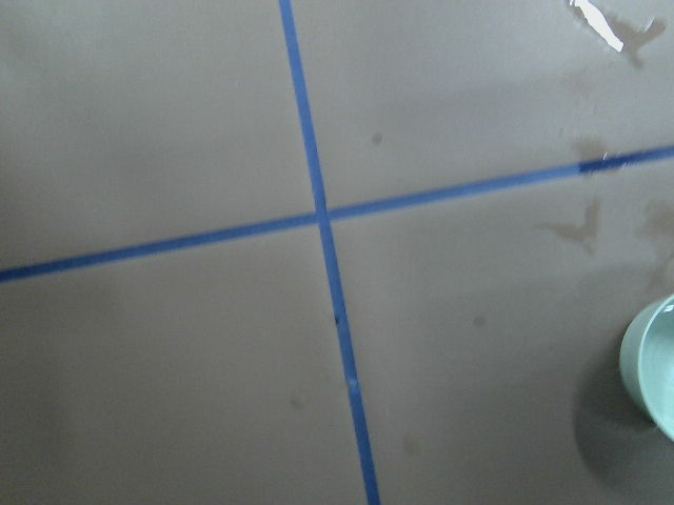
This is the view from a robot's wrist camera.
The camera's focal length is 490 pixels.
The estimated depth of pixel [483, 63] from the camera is 41.5 cm.
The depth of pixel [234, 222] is 39.7 cm.
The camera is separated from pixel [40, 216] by 39.7 cm.
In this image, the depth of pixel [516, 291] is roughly 39.1 cm.
